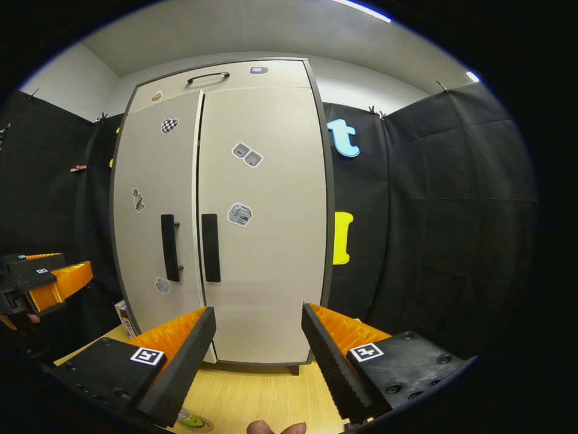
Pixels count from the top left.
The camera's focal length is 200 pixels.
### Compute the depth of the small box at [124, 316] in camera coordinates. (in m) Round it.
That's 0.35 m.

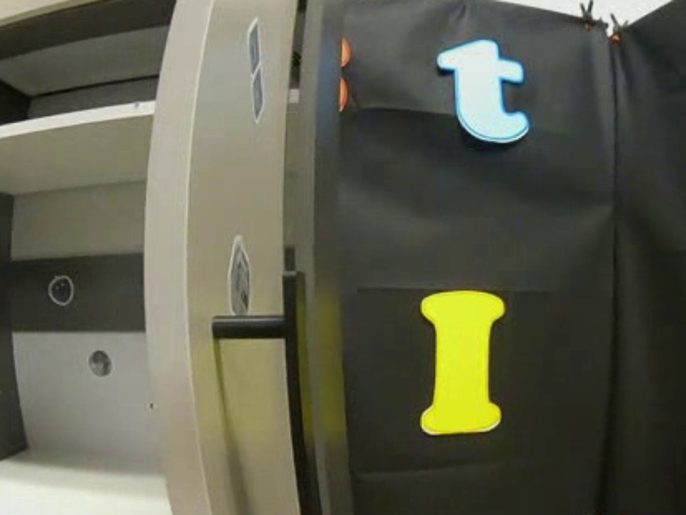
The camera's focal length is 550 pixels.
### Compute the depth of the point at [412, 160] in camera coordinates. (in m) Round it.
That's 1.10 m.

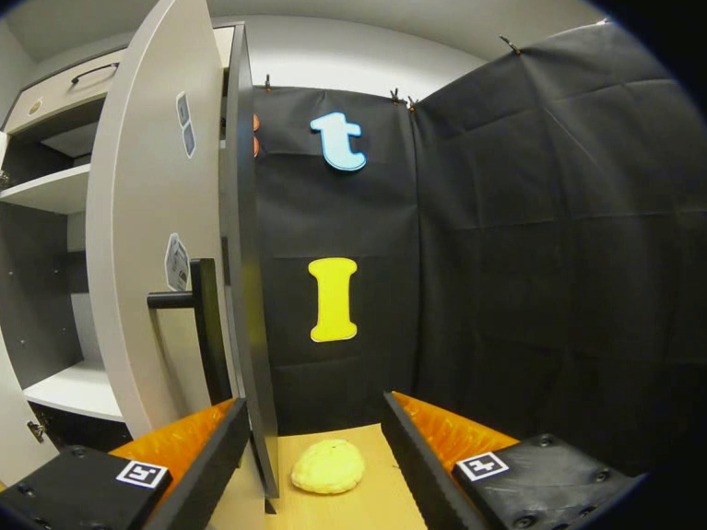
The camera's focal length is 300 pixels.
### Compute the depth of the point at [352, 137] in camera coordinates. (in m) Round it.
That's 1.10 m.

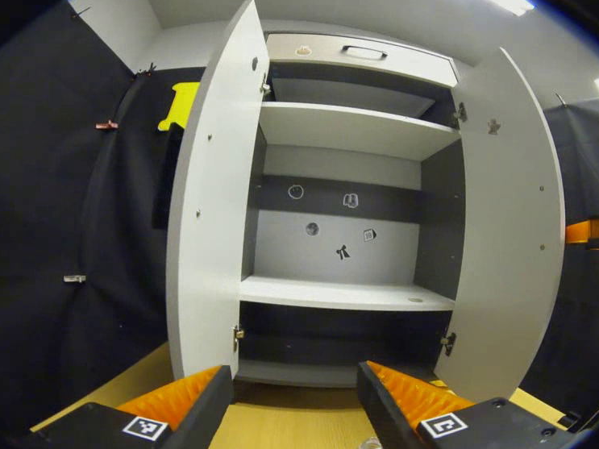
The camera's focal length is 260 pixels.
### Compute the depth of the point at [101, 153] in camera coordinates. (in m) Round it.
That's 0.78 m.

